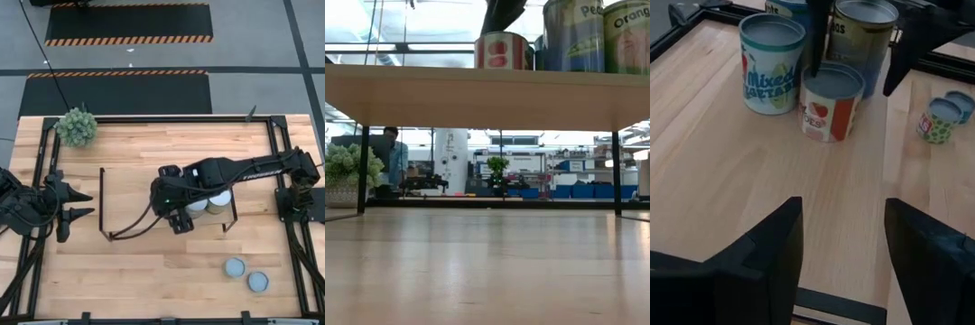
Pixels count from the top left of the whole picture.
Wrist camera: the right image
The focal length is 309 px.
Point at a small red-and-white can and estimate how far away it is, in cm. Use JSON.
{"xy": [831, 101], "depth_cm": 29.1}
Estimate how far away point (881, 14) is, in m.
0.32
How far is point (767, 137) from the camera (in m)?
0.32
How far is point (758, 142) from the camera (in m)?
0.31
